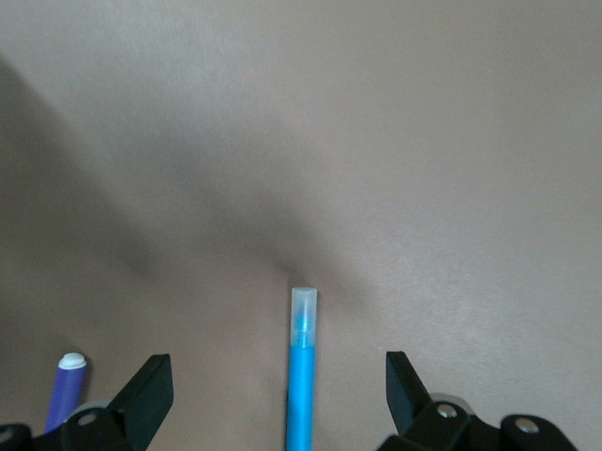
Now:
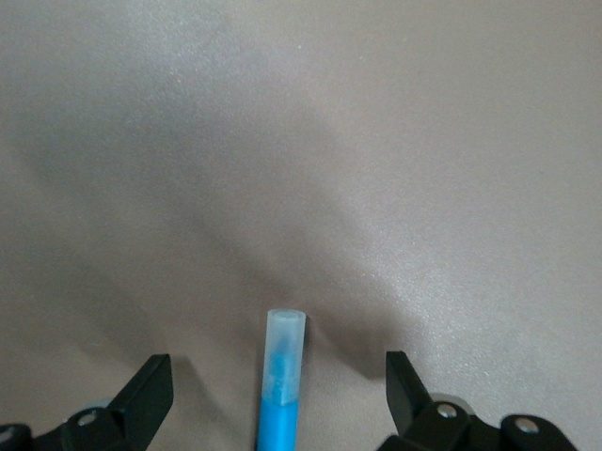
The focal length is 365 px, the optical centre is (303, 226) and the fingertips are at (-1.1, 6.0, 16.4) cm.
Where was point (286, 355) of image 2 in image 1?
[305, 316]
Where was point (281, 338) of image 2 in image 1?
[301, 305]
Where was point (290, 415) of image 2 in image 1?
[309, 355]
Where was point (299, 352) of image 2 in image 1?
[314, 313]
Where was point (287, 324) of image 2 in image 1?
[304, 295]
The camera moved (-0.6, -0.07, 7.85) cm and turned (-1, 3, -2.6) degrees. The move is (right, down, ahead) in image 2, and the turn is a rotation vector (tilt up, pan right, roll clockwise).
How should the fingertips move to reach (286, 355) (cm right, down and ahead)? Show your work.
In image 1: (305, 316)
Lens distortion: small
With the camera's turn undone = (305, 316) rotated by (1, -3, 2.6) degrees = (282, 309)
Shift in y = 309 - 355 = -46 px
Pixels from centre = 309 - 226 = 83 px
Depth = (focal length · move down - pixels from centre · move ahead) / shift = (365 · (-0.07) - 83 · 7.85) / (-46) = (-25.55 - 651.55) / (-46) = -677.1 / (-46) = 14.7 cm
Right of the camera = (x - centre x) · depth / focal length = (286 - 303) · 14.7 / 365 = -0.7 cm
Down from the camera = (y - centre y) · depth / focal length = (355 - 226) · 14.7 / 365 = 5.2 cm
Offset = (right, down, depth) - fingertips = (-0.7, 5.2, 14.7) - (-1.1, 6.0, 16.4) = (0.4, -0.8, -1.7) cm
If I closed now, would that point be between the fingertips? yes
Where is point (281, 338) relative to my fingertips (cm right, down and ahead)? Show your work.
In image 1: (301, 305)
Lens distortion: small
With the camera's turn undone = (301, 305) rotated by (1, -3, 2.6) degrees = (278, 298)
Shift in y = 298 - 338 = -40 px
Pixels from centre = 298 - 226 = 72 px
Depth = (focal length · move down - pixels from centre · move ahead) / shift = (365 · (-0.07) - 72 · 7.85) / (-40) = (-25.55 - 565.2) / (-40) = -590.75 / (-40) = 14.8 cm
Right of the camera = (x - centre x) · depth / focal length = (281 - 303) · 14.8 / 365 = -0.9 cm
Down from the camera = (y - centre y) · depth / focal length = (338 - 226) · 14.8 / 365 = 4.5 cm
Offset = (right, down, depth) - fingertips = (-0.9, 4.5, 14.8) - (-1.1, 6.0, 16.4) = (0.2, -1.5, -1.6) cm
If I closed now, would that point be between the fingertips? maybe
